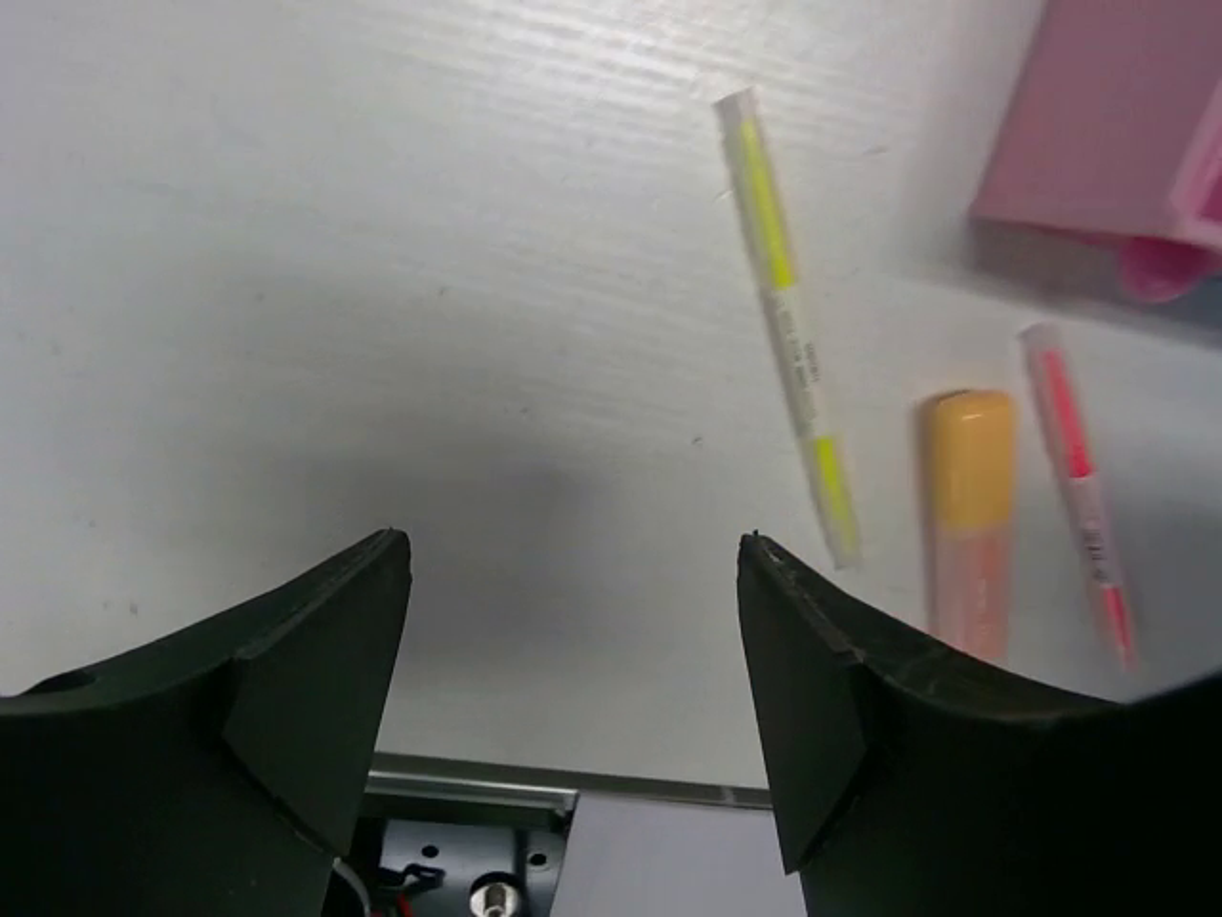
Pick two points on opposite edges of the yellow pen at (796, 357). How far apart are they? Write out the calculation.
Actual size ≈ 15.2 cm
Endpoints: (733, 96), (847, 564)
Size in pixels = √((847 - 733)² + (564 - 96)²) = 482 px
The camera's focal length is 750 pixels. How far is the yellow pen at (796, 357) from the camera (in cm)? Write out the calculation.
Depth = focal length × actual size / size in pixels = 750 × 15.2 / 482 = 23.7 cm
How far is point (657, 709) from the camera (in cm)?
27.2
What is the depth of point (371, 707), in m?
0.13
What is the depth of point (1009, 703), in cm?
6.6
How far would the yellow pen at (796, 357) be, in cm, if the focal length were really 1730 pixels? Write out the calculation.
Depth = focal length × actual size / size in pixels = 1730 × 15.2 / 482 = 54.6 cm
